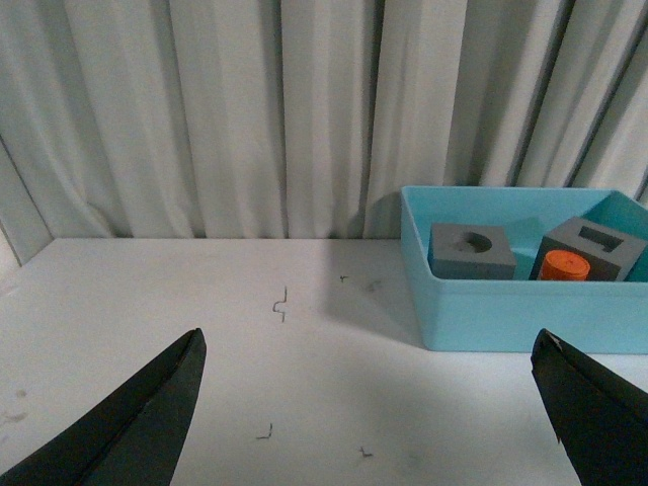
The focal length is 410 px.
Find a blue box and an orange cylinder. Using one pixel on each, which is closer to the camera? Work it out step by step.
Blue box: pixel (464, 314), depth ≈ 41.3 cm
Orange cylinder: pixel (561, 263), depth ≈ 45.8 cm
Depths: 41.3 < 45.8
Answer: blue box
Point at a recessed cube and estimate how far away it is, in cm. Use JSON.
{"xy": [464, 252], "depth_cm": 46.9}
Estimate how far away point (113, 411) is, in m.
0.070
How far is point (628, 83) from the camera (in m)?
0.520
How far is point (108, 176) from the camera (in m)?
0.605
